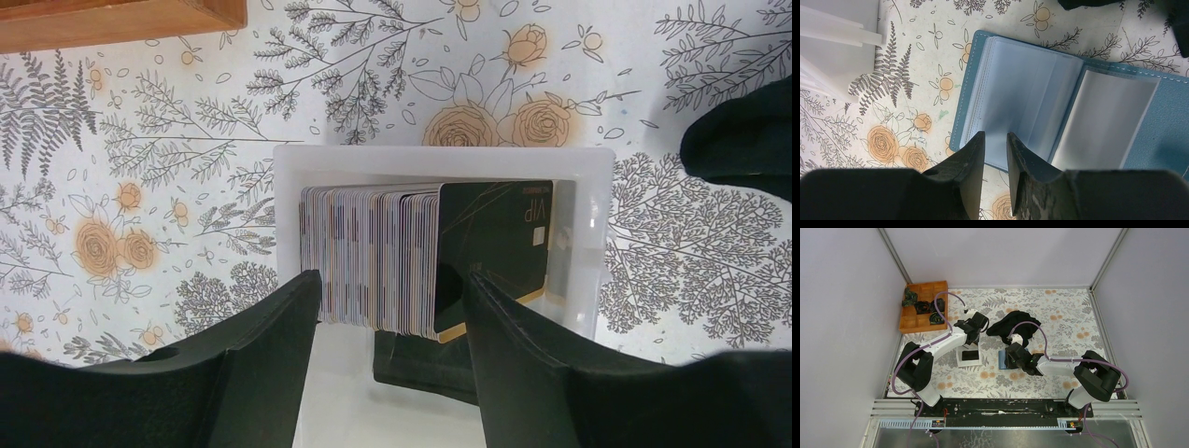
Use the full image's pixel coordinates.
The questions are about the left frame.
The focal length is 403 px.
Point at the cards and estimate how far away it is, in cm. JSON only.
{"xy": [374, 257], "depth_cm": 14.8}
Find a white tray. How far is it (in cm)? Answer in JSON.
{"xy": [439, 160], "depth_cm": 13.8}
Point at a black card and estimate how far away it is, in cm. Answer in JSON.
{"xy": [495, 235], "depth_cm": 15.3}
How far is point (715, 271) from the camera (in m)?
0.187
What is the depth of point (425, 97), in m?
0.211
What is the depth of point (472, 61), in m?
0.202
